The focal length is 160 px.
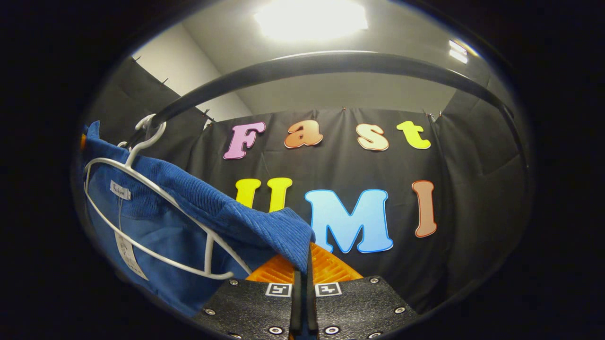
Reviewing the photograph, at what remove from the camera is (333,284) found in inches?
2.49

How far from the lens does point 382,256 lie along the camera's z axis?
428 mm

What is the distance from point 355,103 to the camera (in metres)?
2.050

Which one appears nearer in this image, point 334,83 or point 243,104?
point 334,83

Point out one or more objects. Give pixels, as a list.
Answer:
- white hanger (146, 208)
- garment (227, 212)
- rail (307, 66)

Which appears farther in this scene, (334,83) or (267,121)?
(334,83)

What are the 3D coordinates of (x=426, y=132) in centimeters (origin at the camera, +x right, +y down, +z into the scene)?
(77.9, -29.7, 69.4)

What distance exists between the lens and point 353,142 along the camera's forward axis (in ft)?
2.414

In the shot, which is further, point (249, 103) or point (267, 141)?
point (249, 103)

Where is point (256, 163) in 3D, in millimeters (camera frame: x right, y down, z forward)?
(-253, -61, 786)

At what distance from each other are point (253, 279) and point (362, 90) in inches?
95.54

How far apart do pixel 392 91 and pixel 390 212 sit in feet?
7.214

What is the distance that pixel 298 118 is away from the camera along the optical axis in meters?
0.917

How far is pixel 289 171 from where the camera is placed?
718 mm

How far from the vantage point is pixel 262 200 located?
26.22 inches

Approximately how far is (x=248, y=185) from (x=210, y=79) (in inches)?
79.13

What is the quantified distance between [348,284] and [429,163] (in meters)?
0.818

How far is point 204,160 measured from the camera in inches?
33.84
